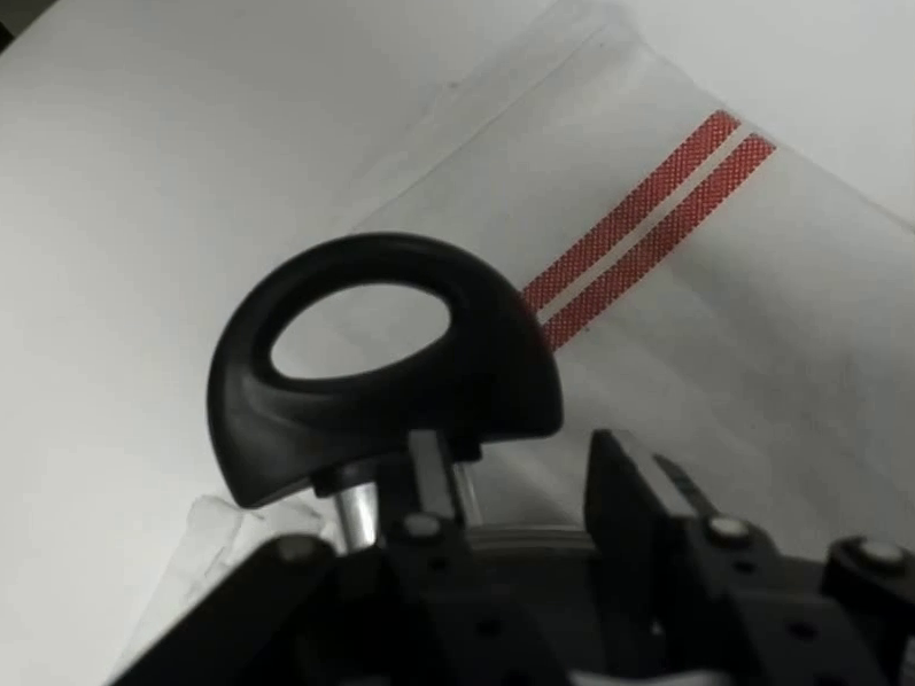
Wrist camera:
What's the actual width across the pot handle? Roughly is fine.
Approximately 51mm

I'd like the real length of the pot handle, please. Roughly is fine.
Approximately 79mm

